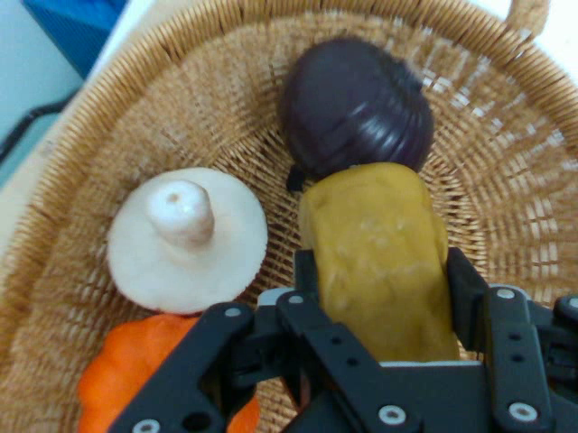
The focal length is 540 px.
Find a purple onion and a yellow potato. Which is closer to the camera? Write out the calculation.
Purple onion: pixel (357, 103), depth ~ 24.1 cm
Yellow potato: pixel (379, 262), depth ~ 17.9 cm
Compare the depths: 17.9 < 24.1
Closer: yellow potato
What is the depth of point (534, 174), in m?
0.29
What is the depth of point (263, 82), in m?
0.31
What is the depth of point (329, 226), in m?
0.19
